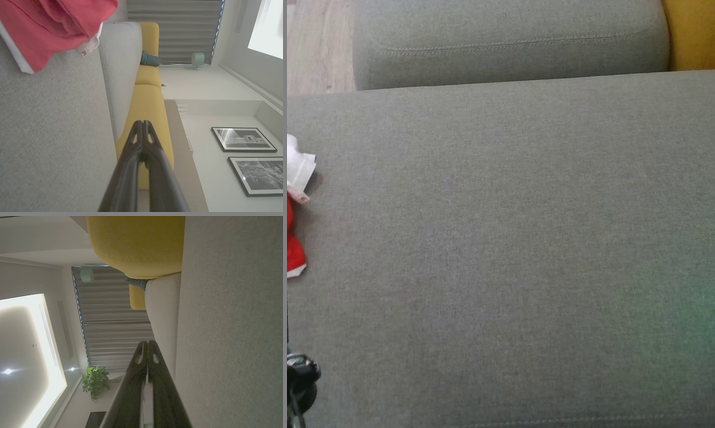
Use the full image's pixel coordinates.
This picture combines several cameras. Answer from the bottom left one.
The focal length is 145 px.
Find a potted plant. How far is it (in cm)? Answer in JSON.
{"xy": [94, 380], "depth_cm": 356.1}
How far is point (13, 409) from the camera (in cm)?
217.0
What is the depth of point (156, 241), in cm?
48.5
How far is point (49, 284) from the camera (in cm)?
309.6
